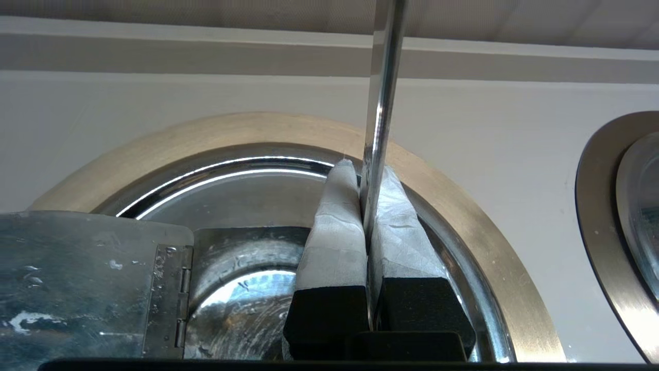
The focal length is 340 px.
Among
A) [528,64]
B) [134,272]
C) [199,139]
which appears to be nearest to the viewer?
[134,272]

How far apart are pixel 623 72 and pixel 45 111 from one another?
49.0 centimetres

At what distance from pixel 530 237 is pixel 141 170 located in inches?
10.07

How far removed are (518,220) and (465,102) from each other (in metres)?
0.114

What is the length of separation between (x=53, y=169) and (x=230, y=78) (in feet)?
0.432

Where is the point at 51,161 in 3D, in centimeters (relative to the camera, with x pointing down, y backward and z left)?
(-1.7, -20.3, 17.2)

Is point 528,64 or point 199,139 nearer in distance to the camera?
point 199,139

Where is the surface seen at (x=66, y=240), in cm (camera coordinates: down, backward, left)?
(2.3, -14.9, 11.9)

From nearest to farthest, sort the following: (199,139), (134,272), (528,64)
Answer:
1. (134,272)
2. (199,139)
3. (528,64)

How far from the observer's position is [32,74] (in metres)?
0.232

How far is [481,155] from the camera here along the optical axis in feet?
0.853

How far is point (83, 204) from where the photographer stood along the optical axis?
186mm

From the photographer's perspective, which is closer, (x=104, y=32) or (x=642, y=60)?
(x=104, y=32)

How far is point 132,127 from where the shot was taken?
0.739 ft

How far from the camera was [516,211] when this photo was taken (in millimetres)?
235

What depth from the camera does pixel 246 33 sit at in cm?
24.3

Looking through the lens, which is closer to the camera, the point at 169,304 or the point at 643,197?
the point at 169,304

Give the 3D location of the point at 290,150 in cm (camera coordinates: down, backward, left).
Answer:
(-2.7, -22.7, 2.7)

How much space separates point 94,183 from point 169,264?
0.074 m

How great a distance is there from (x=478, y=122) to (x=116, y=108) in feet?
0.908

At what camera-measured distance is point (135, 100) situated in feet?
0.776

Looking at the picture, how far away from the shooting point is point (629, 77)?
330 mm

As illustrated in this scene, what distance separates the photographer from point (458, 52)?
0.903 ft
